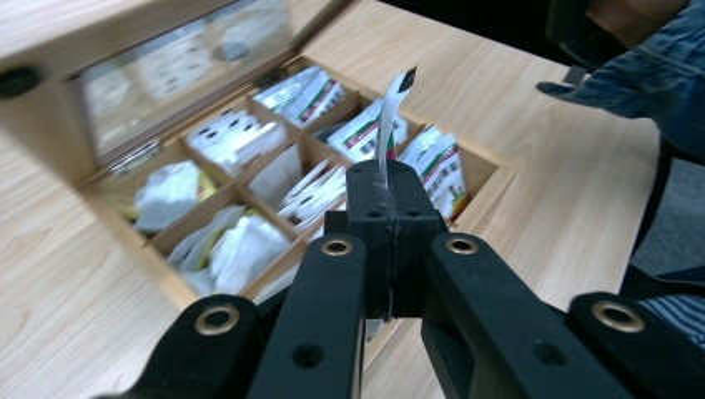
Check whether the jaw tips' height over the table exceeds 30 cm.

no

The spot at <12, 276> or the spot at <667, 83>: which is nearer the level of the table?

the spot at <12, 276>

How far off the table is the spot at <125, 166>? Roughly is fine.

7 cm

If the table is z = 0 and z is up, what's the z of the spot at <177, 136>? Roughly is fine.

7 cm

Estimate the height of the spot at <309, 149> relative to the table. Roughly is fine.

6 cm

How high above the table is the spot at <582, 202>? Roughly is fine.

0 cm

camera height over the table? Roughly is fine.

27 cm

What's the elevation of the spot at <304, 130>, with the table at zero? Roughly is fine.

7 cm

